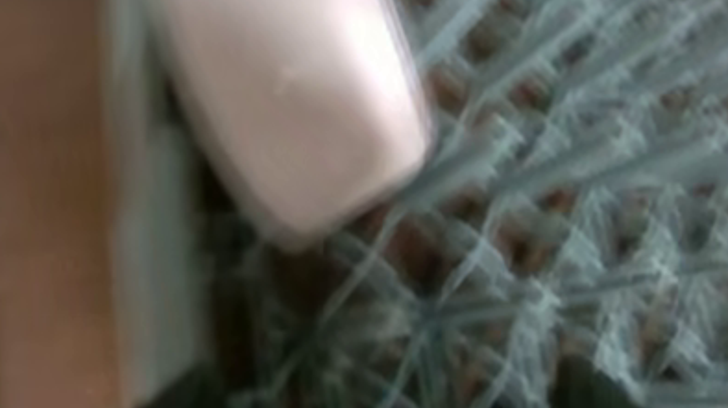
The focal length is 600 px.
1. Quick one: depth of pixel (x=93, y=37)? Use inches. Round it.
About 10 inches
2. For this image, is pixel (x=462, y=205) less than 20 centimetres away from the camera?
No
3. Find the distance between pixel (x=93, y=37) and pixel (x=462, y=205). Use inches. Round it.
About 7 inches
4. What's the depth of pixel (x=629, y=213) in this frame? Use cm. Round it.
About 32 centimetres
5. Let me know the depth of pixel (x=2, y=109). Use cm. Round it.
About 22 centimetres
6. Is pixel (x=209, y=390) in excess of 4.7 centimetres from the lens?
Yes
